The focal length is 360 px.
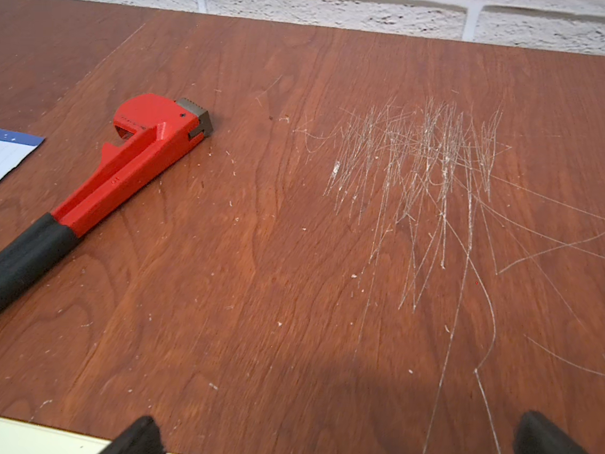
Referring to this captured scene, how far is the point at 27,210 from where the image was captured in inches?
9.73

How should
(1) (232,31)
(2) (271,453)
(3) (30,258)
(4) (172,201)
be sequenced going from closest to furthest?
(2) (271,453), (3) (30,258), (4) (172,201), (1) (232,31)

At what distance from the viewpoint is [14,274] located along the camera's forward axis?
20.2 centimetres

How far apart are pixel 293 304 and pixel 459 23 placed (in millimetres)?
352

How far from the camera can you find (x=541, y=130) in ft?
0.86

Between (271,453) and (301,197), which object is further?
(301,197)

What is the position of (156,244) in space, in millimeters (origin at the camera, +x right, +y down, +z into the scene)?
(-85, 10, 224)

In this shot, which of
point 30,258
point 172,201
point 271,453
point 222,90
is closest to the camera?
point 271,453

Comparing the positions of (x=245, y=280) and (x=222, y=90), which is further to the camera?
(x=222, y=90)

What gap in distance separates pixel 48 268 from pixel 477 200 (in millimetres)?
259

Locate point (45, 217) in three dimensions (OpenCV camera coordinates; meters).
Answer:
(-0.144, -0.005, 0.220)

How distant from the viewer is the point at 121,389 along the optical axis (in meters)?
0.17

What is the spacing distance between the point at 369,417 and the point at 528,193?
0.17m

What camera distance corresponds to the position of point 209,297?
0.653 feet

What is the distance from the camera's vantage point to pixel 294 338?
181mm

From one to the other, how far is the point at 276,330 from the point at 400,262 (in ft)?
0.26

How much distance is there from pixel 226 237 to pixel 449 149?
168 millimetres

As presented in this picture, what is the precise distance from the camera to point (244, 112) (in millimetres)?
297

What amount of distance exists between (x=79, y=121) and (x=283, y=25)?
0.22 m

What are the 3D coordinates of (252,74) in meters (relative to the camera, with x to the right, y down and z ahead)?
(-0.044, -0.129, 0.332)

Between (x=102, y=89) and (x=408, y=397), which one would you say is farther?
(x=102, y=89)

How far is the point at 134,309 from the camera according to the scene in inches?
7.82

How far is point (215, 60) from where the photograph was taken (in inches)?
13.75
